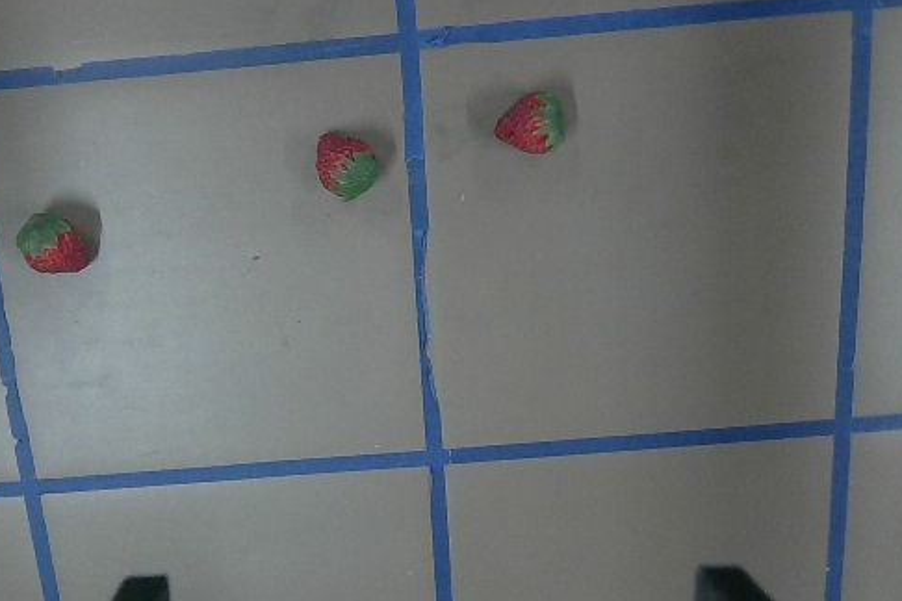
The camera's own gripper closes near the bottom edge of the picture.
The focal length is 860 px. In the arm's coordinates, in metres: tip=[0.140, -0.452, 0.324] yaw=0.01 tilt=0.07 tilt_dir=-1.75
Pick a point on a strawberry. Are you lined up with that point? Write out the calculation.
Strawberry: at (531, 125)
Where the gripper would land: (396, 280)
Gap right in the picture ≈ 0.069 m
Gap up in the picture ≈ 0.084 m
Picture right, in the arm's axes = (cos(yaw), sin(yaw)) = (cos(0.01), sin(0.01)) = (1.000, 0.010)
Picture up, in the arm's axes = (-sin(yaw), cos(yaw)) = (-0.010, 1.000)
Move = gap right · picture right + gap up · picture up = 0.069 · (1.000, 0.010) + 0.084 · (-0.010, 1.000) = (0.068, 0.085) m
Target = tip + move = (0.140, -0.452) + (0.068, 0.085) = (0.208, -0.367) m
Length of the move = √(0.068² + 0.085²) = 0.109 m
Lined up (within 0.02 m)? 0.109 ≥ 0.02, so no
